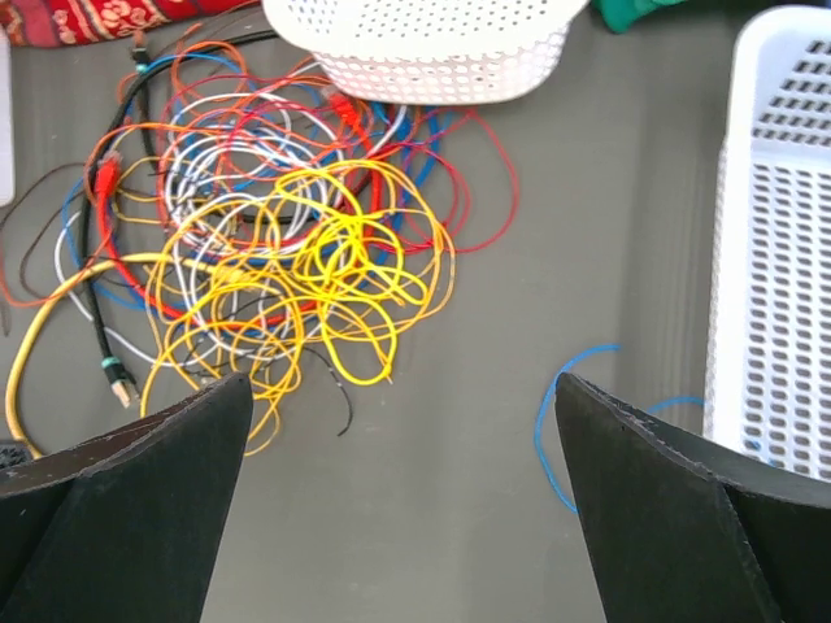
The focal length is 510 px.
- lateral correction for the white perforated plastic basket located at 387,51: left
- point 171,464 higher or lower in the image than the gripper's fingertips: lower
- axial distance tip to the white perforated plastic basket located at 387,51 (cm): 27
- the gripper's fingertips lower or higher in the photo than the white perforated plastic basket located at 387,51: lower
